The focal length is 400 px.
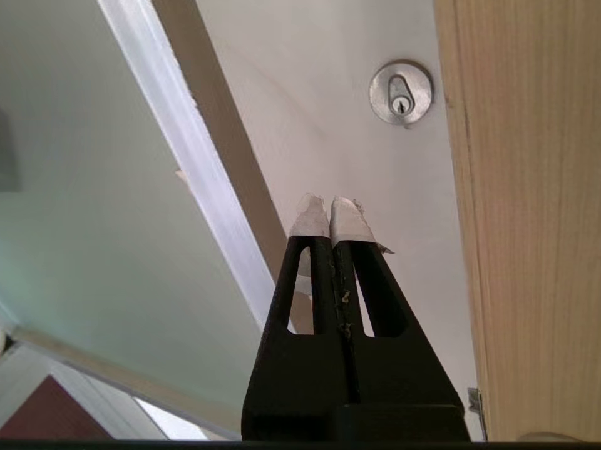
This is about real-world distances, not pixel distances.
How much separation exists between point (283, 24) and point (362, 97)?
8.8 cm

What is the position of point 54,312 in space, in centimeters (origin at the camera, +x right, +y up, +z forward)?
(-30.4, -10.9, 49.2)

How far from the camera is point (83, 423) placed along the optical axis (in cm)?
72.4

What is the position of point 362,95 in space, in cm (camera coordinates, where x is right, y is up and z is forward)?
(5.2, 10.8, 33.8)

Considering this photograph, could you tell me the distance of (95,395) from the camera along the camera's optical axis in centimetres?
73.6

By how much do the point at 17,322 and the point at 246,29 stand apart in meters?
0.57

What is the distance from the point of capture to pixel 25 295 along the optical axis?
1.671ft

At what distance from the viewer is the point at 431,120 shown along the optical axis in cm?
32.6

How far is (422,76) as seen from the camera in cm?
30.7

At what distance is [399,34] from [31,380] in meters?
0.73

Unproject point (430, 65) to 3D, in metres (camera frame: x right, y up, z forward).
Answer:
(0.098, 0.120, 0.305)

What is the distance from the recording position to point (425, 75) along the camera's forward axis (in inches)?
12.07

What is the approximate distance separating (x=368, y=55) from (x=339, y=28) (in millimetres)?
31

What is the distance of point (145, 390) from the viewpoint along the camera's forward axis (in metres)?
0.47

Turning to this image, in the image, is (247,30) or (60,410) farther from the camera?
(60,410)

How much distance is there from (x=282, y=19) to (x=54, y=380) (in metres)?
0.69

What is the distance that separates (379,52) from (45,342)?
585mm

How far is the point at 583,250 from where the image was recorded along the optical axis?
0.18 meters

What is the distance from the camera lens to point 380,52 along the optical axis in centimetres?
31.3
